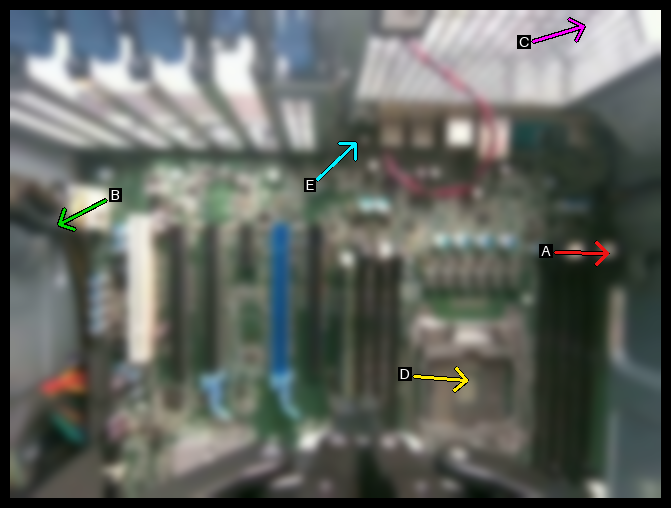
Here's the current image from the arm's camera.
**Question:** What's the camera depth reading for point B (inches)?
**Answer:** Approx. 7.5 inches

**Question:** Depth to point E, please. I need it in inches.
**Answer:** Approx. 9.6 inches

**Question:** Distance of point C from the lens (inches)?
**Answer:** Approx. 5.2 inches

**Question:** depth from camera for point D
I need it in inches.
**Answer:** Approx. 9.8 inches

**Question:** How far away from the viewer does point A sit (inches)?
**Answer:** Approx. 9.2 inches

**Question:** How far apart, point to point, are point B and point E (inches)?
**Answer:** Approx. 6.4 inches

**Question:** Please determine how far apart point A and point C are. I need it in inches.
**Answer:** Approx. 5.9 inches

